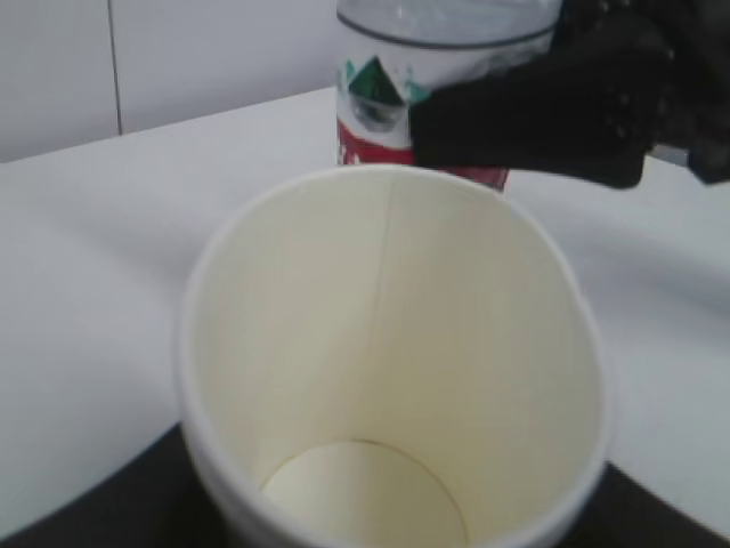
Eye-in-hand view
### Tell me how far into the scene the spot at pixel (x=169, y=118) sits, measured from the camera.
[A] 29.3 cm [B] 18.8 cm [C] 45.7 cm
C

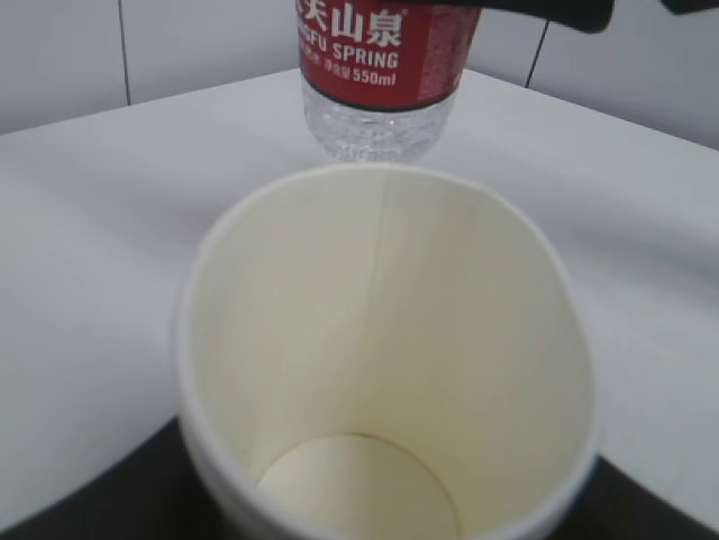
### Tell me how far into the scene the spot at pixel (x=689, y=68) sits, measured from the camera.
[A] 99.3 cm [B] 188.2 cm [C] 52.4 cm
C

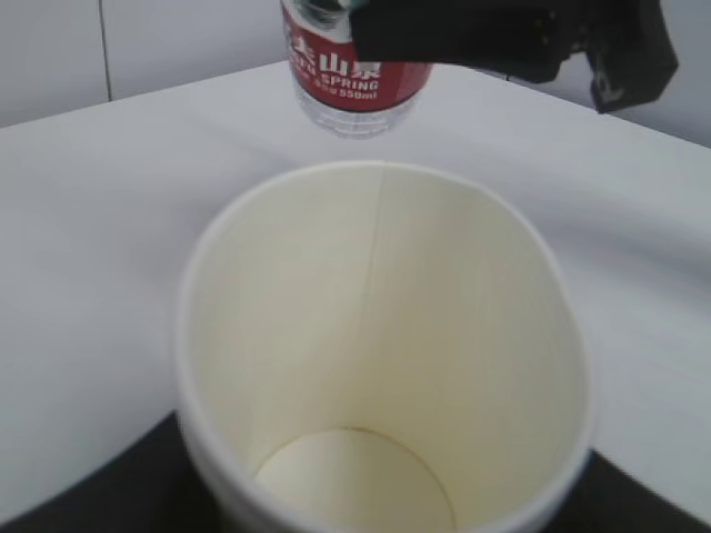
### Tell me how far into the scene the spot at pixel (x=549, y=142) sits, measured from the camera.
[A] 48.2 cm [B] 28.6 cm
A

